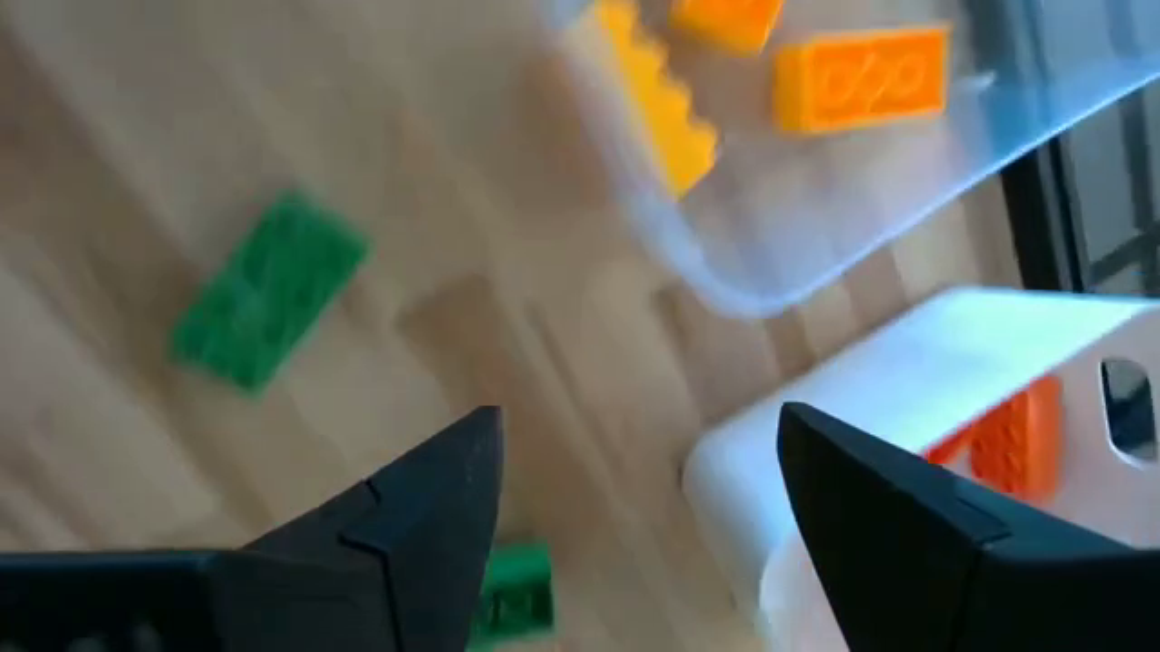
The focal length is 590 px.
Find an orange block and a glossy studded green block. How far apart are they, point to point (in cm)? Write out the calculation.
Orange block: at (860, 78), depth: about 22.0 cm
Glossy studded green block: at (292, 265), depth: about 18.6 cm
Difference in the image plane: about 21.1 cm
Depth difference = 22.0 - 18.6 = 3.4 cm
Total distance = sqrt(difference in the image plane^2 + depth difference^2) = sqrt(21.1^2 + 3.4^2) = 21.4 cm
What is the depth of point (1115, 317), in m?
0.21
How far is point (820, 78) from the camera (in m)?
0.22
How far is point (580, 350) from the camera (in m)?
0.24
